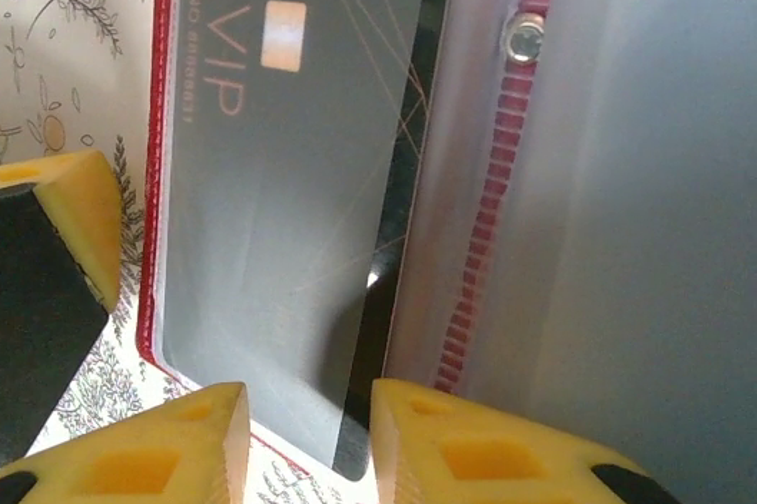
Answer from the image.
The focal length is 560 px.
Operator: If the red wallet at (x=159, y=136) and the black VIP card at (x=286, y=179) were both pushed rightward across the camera's view, which of the red wallet at (x=159, y=136) or the black VIP card at (x=286, y=179) would be in the lead?
Robot: the black VIP card
Operator: If I add a logo on one half, which half makes it overlap the red wallet at (x=159, y=136), left or right?
Robot: left
